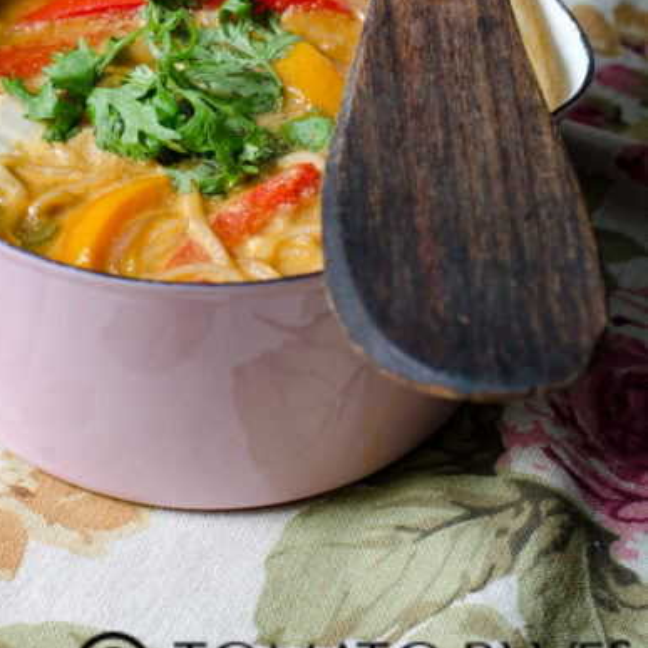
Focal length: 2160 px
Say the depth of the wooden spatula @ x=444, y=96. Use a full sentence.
Relative to the camera, the wooden spatula @ x=444, y=96 sits at a depth of 0.430 m.
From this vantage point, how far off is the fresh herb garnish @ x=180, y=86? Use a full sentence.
The z-distance from the camera to the fresh herb garnish @ x=180, y=86 is 0.490 m.
